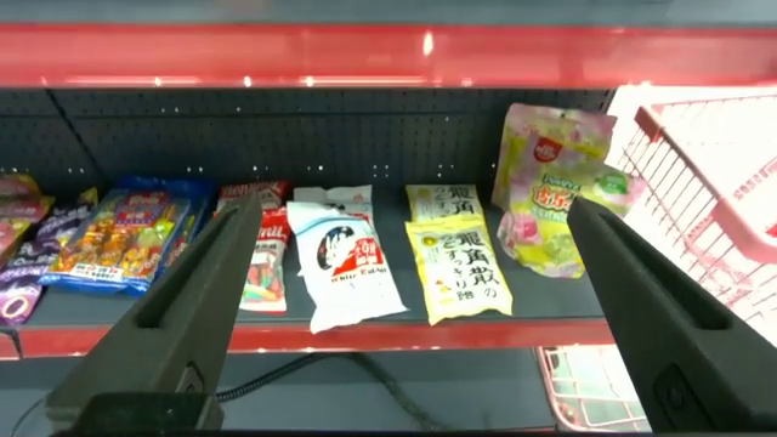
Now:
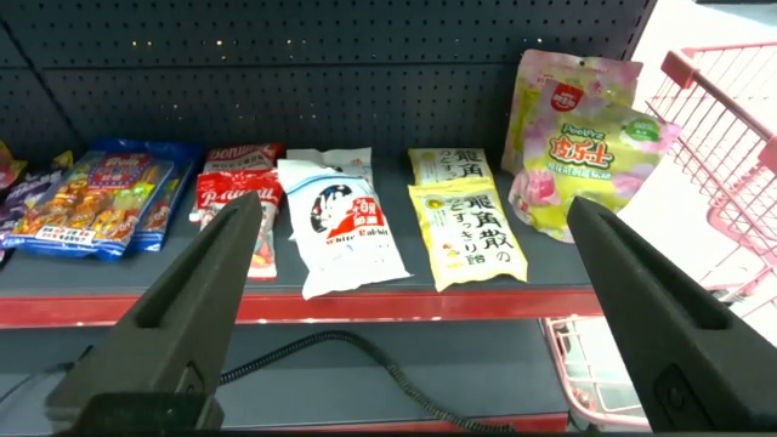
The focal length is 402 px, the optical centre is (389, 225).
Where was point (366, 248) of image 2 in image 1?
[366, 285]
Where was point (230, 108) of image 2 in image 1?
[242, 150]
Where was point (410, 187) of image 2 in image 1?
[407, 224]
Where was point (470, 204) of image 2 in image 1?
[461, 241]
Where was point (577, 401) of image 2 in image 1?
[562, 416]
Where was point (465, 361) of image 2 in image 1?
[458, 377]
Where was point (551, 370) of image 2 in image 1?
[540, 388]
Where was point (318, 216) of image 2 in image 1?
[324, 255]
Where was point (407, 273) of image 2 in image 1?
[404, 308]
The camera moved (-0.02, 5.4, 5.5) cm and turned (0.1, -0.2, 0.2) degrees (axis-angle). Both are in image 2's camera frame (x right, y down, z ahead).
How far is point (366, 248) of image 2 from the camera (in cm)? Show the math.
Same point in image 1: (366, 285)
Lens distortion: small
Without the rotation = (366, 285) rotated by (-0.1, 0.2, -0.2) degrees = (368, 286)
Shift in y = 286 - 248 = 38 px
Pixels from centre = 286 - 225 = 61 px
Depth = (focal length * move down - pixels from centre * move ahead) / shift = (402 * 5.4 - 61 * 5.5) / 38 = (2170.8 - 335.5) / 38 = 1835.3 / 38 = 48.3 cm
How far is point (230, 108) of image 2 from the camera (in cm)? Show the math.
Same point in image 1: (242, 150)
Lens distortion: small
Without the rotation = (242, 150) rotated by (-0.1, 0.2, -0.2) degrees = (243, 151)
Shift in y = 151 - 108 = 43 px
Pixels from centre = 151 - 225 = -74 px
Depth = (focal length * move down - pixels from centre * move ahead) / shift = (402 * 5.4 - (-74) * 5.5) / 43 = (2170.8 - (-407)) / 43 = 2577.8 / 43 = 59.9 cm
